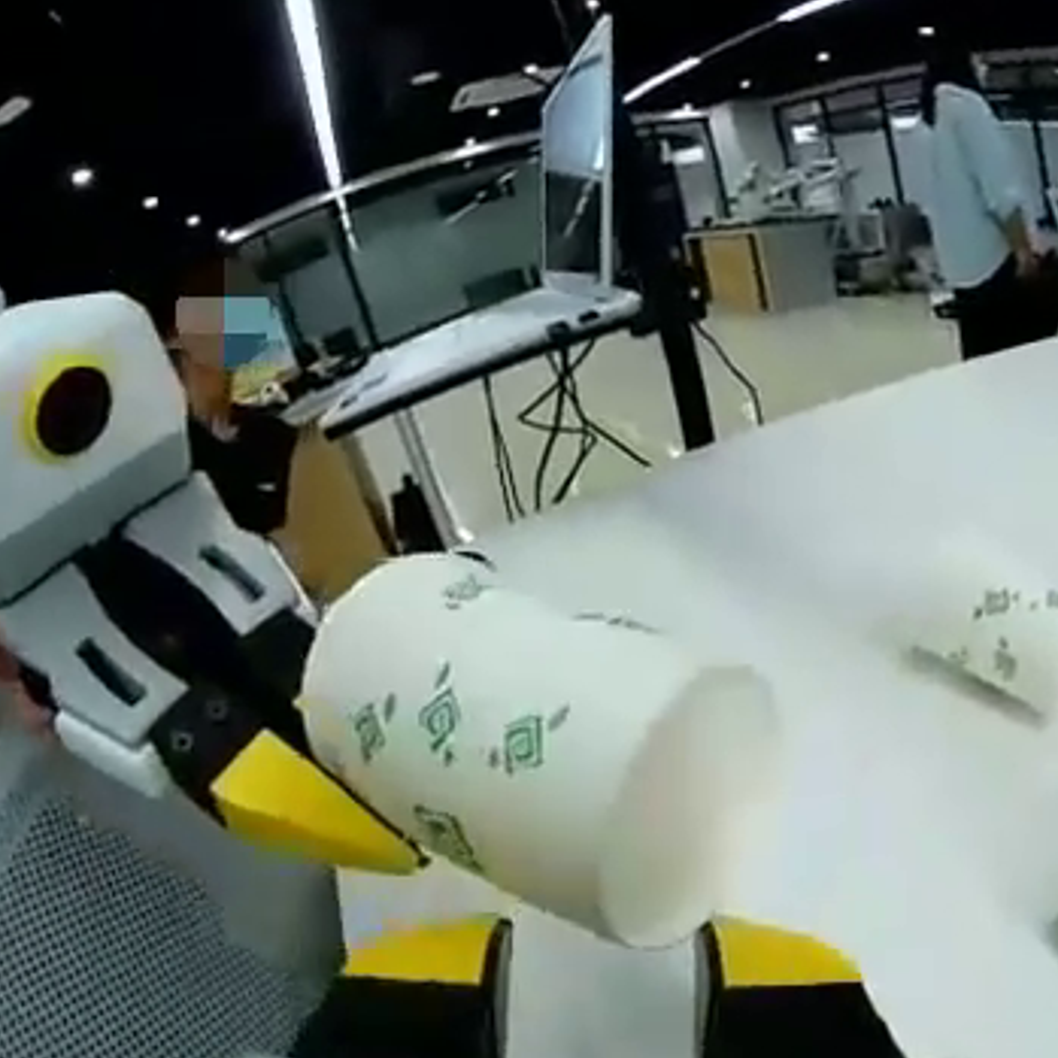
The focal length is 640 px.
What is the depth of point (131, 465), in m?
0.136
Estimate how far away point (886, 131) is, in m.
3.650
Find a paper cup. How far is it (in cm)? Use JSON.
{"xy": [577, 759], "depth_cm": 9.2}
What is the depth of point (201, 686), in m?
0.134
